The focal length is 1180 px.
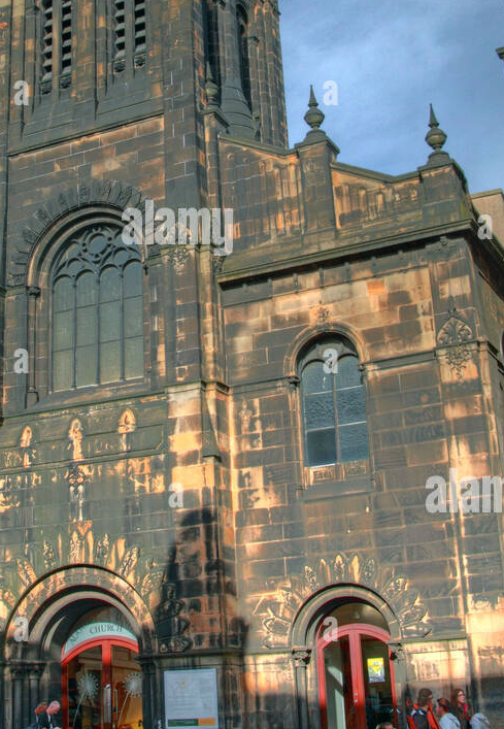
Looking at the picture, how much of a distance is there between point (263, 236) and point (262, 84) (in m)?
8.24

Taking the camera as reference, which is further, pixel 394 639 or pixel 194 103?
pixel 194 103

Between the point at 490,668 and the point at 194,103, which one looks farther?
the point at 194,103

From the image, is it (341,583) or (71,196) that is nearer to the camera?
(341,583)

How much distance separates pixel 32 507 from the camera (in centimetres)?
2591

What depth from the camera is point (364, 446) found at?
23794mm

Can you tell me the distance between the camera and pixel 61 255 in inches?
1103

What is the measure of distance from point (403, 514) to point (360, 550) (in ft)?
3.65

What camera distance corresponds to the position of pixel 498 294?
2625 centimetres

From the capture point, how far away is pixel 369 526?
2318 cm

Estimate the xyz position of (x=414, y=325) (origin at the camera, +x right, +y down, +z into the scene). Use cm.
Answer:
(320, -79, 2363)

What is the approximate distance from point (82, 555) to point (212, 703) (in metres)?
4.18

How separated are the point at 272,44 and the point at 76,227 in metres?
9.39

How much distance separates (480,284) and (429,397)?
266 centimetres

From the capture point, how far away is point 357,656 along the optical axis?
2358cm

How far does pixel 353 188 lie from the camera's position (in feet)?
82.6

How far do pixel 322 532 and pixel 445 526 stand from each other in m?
2.52

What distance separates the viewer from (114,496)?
25018 millimetres

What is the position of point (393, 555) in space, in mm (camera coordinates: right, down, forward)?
(2636, 3560, 22805)

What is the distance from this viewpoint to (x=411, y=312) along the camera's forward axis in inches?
934

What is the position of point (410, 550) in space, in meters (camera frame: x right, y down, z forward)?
(2.94, 3.44, 22.64)
